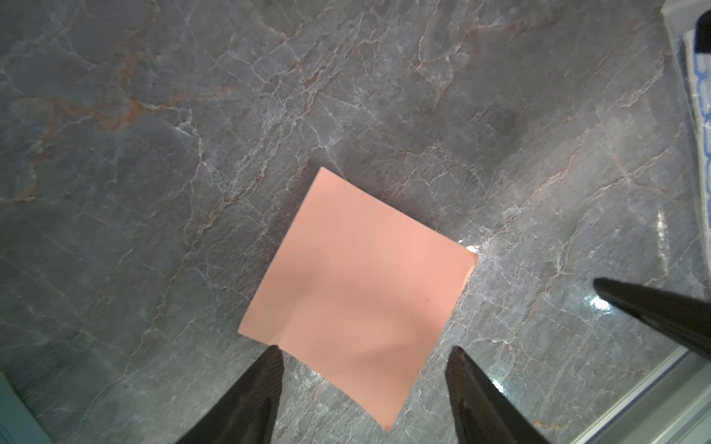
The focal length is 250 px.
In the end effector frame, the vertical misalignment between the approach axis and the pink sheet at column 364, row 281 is 0.014 meters up.
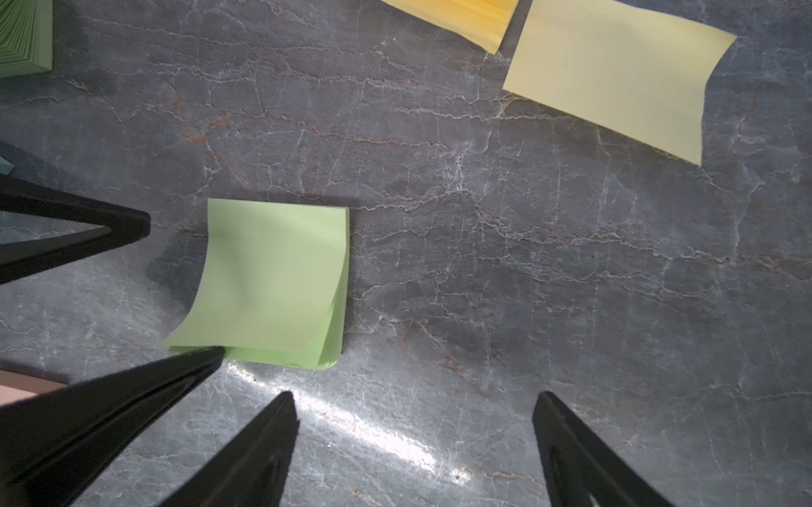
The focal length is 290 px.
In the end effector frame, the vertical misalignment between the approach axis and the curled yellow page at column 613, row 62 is 0.102 meters up.
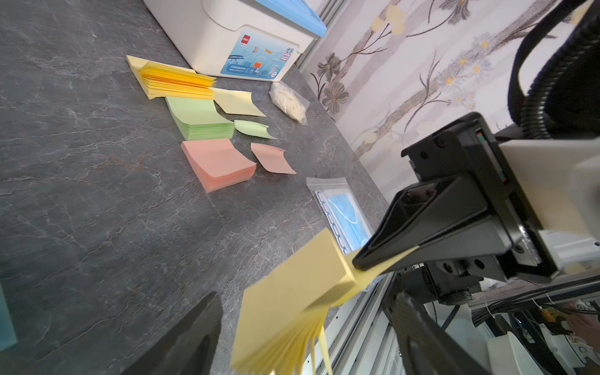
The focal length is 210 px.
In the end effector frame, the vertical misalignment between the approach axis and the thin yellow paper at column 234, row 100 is 0.040 meters up.
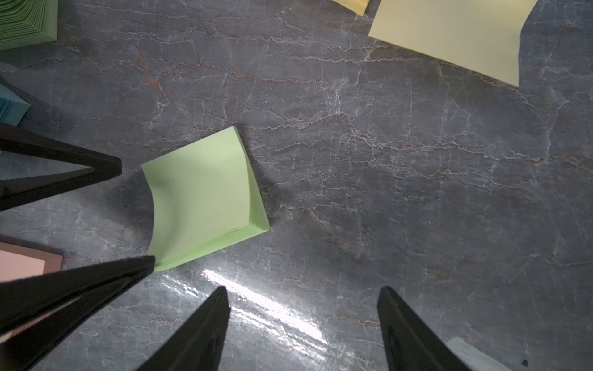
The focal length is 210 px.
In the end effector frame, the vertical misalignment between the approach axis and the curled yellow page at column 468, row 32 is 0.110 meters up.
